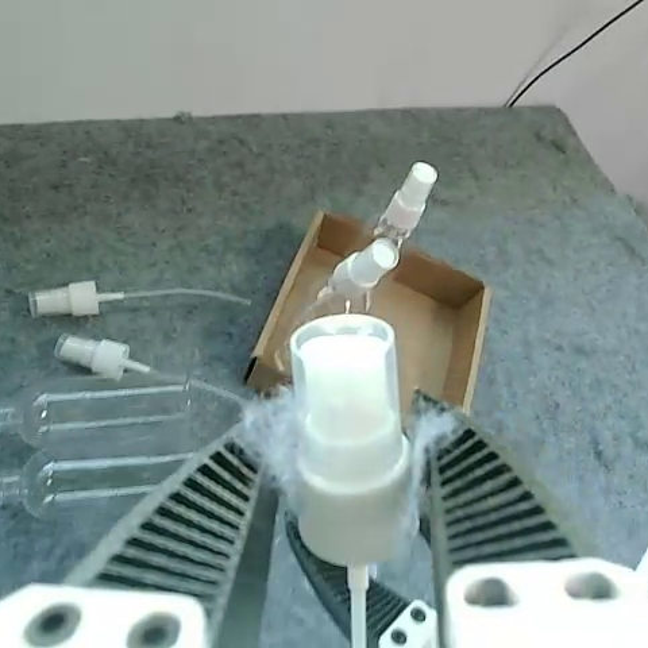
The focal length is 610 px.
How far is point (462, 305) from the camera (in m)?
0.519
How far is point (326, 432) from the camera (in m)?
0.111
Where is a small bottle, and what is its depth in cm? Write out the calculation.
Pixel: (64, 478)
Edge pixels: (82, 444), (95, 500)
Size in the image = √((95 - 82)² + (500 - 444)²) = 57 px
Actual size ≈ 3.5 cm
Distance = focal length × actual size / size in the image = 610 × 3.5 / 57 = 37.5 cm
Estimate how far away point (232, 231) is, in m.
0.498
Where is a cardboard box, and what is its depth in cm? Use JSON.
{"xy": [435, 304], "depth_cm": 52.2}
